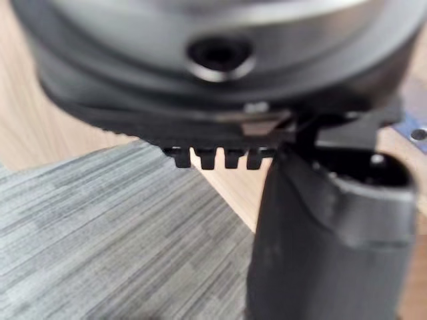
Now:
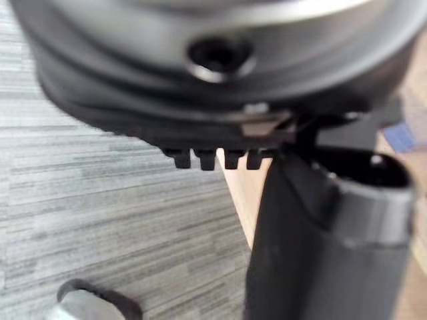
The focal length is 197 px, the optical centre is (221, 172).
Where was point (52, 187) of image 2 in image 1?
[10, 253]
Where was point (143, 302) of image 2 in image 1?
[161, 317]
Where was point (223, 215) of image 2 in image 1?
[206, 201]
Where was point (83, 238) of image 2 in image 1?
[70, 289]
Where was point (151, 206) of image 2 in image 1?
[128, 225]
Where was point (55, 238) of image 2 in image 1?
[40, 302]
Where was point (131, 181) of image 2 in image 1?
[95, 210]
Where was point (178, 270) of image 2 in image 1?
[182, 272]
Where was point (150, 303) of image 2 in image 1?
[167, 314]
